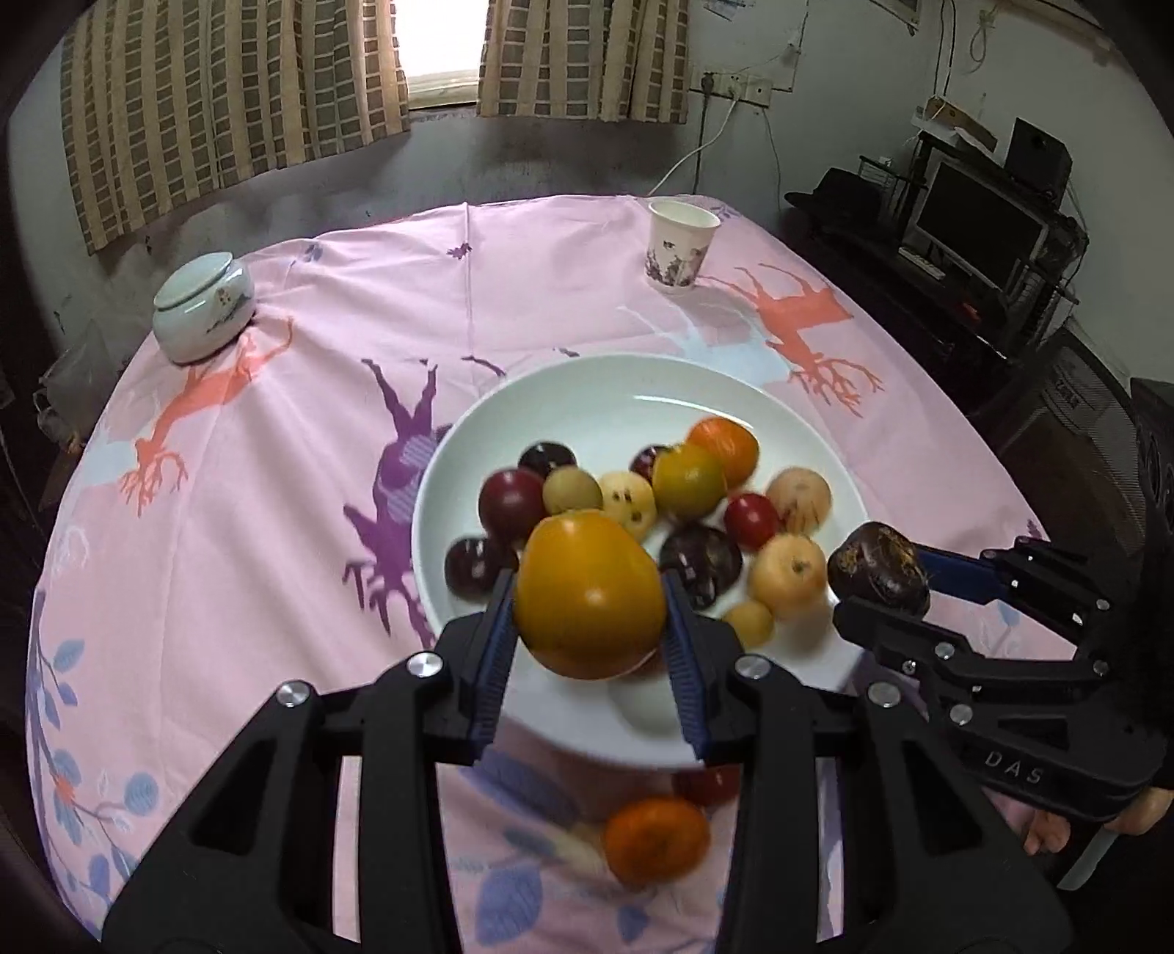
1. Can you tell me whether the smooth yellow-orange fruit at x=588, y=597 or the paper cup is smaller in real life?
The smooth yellow-orange fruit
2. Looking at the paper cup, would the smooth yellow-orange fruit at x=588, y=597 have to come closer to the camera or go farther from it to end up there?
Farther
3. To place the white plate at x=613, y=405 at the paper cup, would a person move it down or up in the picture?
Up
